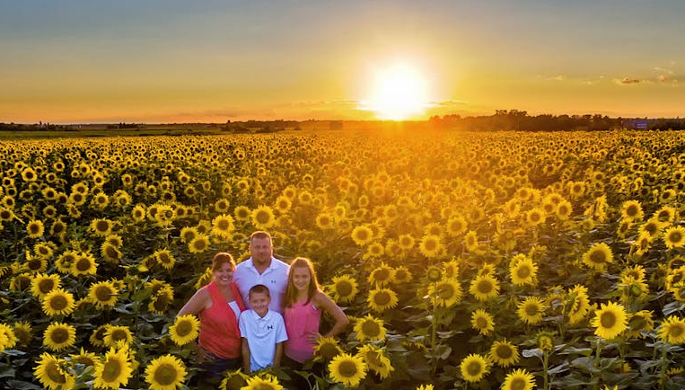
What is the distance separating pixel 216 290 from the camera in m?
6.93

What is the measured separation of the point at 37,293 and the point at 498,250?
5669mm

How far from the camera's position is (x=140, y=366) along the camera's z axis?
17.5 feet

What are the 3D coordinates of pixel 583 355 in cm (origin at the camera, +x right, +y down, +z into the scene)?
(179, 121, 493)

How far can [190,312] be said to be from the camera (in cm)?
674

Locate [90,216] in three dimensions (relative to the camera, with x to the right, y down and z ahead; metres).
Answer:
(-5.97, 0.51, 14.92)

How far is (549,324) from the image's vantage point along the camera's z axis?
624 centimetres

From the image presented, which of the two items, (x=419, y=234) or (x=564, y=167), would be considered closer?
(x=419, y=234)

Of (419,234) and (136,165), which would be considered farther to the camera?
(136,165)

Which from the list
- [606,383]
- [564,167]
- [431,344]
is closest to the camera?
[606,383]

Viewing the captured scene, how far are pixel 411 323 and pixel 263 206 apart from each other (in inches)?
182

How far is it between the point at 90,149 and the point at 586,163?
80.7 ft

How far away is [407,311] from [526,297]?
1871 mm

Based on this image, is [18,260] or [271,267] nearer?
[271,267]

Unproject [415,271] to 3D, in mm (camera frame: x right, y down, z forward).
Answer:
(959, 1041, 8719)

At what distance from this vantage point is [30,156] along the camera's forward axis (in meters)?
29.2

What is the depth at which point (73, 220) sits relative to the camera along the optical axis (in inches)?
548

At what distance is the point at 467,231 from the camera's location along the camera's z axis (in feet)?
30.1

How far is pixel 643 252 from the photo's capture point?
26.5 feet

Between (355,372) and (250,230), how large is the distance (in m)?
6.30

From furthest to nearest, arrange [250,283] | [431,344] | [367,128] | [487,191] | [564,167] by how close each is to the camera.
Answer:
[367,128] → [564,167] → [487,191] → [250,283] → [431,344]

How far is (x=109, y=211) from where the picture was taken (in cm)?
1479

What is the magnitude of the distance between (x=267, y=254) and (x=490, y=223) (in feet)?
13.3
